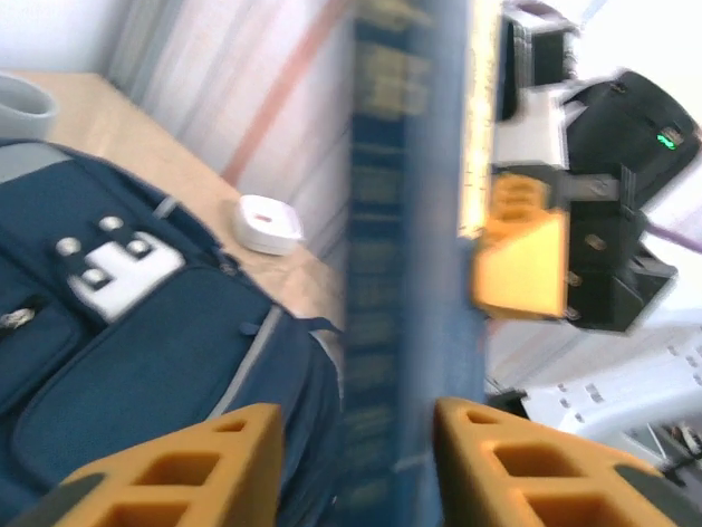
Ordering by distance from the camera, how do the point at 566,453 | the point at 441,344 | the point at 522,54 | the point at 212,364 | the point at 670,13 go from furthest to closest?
1. the point at 670,13
2. the point at 212,364
3. the point at 522,54
4. the point at 441,344
5. the point at 566,453

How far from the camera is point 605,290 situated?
0.578 ft

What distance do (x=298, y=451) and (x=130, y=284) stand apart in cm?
21.1

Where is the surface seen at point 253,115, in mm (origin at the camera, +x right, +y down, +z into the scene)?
(-164, -249, 733)

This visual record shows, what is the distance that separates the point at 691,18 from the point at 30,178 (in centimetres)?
78.9

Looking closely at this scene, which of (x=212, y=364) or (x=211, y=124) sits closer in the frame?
(x=212, y=364)

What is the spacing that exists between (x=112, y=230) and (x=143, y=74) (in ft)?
1.526

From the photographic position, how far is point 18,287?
1.088ft

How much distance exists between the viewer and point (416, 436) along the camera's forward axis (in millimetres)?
92

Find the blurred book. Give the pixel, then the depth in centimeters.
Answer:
[403, 275], 8.5 centimeters

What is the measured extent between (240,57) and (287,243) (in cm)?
31.9

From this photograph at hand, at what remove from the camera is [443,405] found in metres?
0.085

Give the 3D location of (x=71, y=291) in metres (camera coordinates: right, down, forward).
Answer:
(-0.229, 0.023, 0.356)

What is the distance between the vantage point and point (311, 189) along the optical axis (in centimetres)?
75.7

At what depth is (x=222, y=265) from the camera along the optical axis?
48.2 centimetres

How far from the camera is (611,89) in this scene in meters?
0.211

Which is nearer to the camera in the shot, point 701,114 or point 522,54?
point 522,54

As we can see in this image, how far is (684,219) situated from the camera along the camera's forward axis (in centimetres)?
63.5
